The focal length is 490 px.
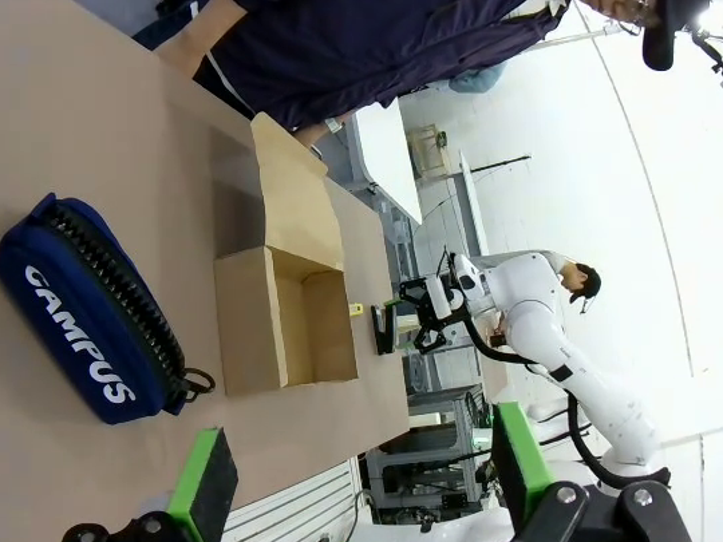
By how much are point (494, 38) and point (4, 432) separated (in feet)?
2.874

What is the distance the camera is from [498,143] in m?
4.454

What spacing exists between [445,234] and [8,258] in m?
4.211

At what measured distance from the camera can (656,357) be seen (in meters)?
3.631

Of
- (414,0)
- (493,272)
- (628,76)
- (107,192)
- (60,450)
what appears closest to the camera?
(60,450)

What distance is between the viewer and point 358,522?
108.6cm

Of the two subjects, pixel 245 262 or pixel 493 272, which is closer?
pixel 245 262

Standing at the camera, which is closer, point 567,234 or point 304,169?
point 304,169

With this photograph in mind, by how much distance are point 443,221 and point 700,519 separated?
3747mm

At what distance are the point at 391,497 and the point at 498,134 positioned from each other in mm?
3398

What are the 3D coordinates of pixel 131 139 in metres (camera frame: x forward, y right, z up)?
(0.517, -0.271, 0.157)

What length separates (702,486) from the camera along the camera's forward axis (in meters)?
3.243

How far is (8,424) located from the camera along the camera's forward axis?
308 millimetres

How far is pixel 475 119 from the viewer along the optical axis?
14.983 feet

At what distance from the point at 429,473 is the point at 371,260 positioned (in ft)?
6.836

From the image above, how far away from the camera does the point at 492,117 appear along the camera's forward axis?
4497 mm

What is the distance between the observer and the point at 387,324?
1.143 metres

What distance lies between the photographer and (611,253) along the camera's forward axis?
391.3 cm

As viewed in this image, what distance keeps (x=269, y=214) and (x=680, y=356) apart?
4.183 m

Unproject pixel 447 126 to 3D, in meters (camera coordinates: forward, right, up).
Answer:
(4.689, 0.869, 1.457)

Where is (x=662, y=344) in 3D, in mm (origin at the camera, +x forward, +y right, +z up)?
(3626, 2617, -617)

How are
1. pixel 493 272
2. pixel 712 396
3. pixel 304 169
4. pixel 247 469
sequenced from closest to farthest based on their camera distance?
1. pixel 247 469
2. pixel 304 169
3. pixel 493 272
4. pixel 712 396
